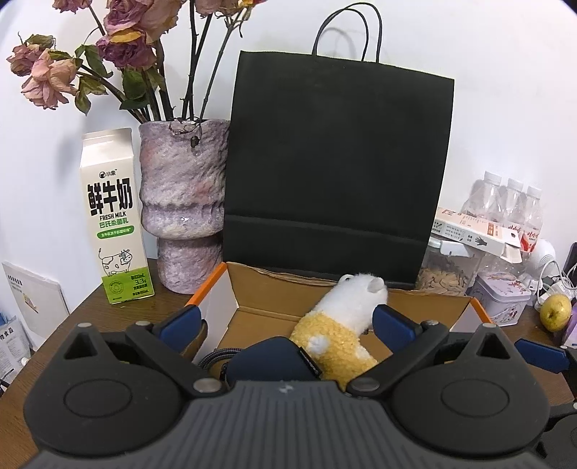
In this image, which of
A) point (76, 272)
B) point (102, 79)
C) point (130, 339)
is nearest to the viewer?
point (130, 339)

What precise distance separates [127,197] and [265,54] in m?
0.24

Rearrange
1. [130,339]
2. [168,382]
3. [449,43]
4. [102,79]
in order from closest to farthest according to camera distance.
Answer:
[168,382], [130,339], [102,79], [449,43]

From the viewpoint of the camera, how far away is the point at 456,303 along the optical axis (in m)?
0.29

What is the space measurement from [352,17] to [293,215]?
0.33 metres

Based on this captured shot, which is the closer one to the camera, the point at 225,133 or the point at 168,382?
the point at 168,382

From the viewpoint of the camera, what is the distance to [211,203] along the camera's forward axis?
1.049 feet

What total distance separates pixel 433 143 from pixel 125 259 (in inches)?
15.89

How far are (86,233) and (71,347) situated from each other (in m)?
0.56

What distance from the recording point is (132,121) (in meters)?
0.38

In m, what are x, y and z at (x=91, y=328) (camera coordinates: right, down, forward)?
(-0.072, 0.032, 0.076)

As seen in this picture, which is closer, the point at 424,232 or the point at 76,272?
the point at 424,232

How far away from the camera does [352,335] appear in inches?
9.35

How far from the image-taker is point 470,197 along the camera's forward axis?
38.4 cm

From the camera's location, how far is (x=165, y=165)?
0.28m

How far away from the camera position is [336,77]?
0.25m

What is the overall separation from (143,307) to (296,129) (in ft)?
0.99

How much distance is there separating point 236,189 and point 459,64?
41.0cm

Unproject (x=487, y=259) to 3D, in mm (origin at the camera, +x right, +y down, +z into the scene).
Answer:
(351, 33, 374)

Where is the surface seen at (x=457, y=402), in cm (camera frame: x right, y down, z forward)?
(4.0, 3.8, 4.5)

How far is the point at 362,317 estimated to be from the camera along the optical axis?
0.25 metres

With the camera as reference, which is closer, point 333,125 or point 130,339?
point 130,339

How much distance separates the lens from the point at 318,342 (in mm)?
231
